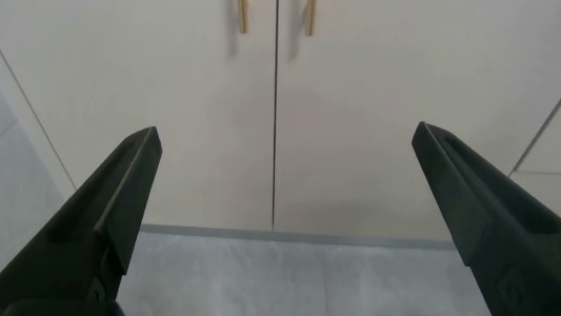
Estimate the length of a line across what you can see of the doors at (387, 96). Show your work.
Real size ≈ 38.1 cm
Edges: (279, 95), (558, 100)
Size in pixels = sqrt((558 - 279)^2 + (100 - 95)^2) = 279 px
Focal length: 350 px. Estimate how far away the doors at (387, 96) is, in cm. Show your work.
Depth = focal length * real size / size in pixels = 350 * 38.1 / 279 = 47.8 cm
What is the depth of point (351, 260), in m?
0.78
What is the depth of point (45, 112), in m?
0.54
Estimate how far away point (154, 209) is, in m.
0.68
